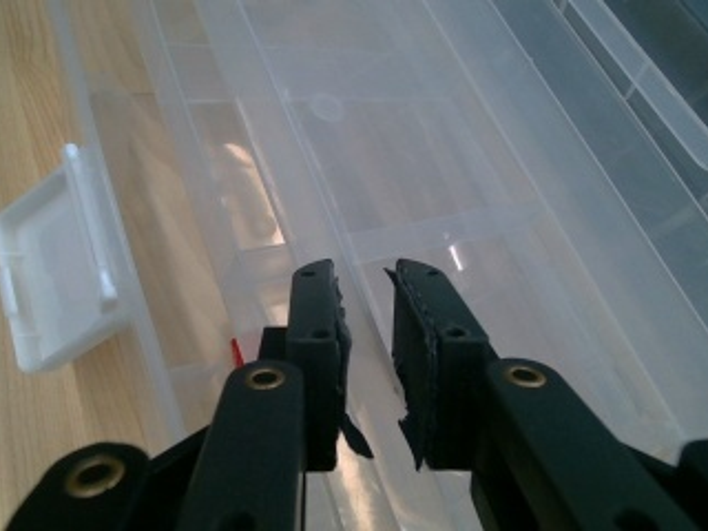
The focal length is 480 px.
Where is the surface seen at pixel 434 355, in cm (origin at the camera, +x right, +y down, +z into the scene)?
(1.3, 1.4, 7.9)

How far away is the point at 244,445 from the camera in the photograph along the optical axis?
57 millimetres

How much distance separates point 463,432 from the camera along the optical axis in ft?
0.251

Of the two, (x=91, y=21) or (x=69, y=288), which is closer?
(x=69, y=288)

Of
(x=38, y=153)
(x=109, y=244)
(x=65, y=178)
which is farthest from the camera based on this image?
(x=38, y=153)

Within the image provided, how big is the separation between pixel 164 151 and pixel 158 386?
0.200 metres

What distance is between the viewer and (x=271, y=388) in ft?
0.222

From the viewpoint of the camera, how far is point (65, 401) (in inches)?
8.30

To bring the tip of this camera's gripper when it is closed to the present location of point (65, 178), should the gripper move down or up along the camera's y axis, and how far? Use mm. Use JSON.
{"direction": "up", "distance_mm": 40}

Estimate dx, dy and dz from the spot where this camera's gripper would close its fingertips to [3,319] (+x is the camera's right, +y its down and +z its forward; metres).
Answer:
(-0.167, 0.019, 0.102)

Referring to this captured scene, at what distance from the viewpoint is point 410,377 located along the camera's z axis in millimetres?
86

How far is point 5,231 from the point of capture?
0.183 metres

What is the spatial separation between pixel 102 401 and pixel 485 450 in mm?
205

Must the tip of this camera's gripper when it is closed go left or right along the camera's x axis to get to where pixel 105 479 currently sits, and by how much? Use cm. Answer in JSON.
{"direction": "left", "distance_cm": 3.1}

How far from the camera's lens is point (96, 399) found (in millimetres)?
217

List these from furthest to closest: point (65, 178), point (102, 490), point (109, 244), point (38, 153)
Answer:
point (38, 153), point (65, 178), point (109, 244), point (102, 490)

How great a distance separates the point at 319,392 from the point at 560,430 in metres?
0.036

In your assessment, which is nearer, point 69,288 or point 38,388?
point 69,288

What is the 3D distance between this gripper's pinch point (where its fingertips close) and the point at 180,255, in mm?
187

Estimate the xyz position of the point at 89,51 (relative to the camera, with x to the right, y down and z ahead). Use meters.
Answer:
(-0.177, -0.143, 0.309)

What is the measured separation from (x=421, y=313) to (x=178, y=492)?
0.158ft

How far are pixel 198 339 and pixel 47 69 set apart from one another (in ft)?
0.656

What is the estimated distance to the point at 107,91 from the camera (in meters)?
0.300

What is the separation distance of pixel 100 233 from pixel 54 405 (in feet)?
0.345

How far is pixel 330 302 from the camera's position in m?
0.090

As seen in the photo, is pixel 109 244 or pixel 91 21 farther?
pixel 91 21

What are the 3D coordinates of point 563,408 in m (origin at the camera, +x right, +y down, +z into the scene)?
(0.026, 0.018, 0.062)
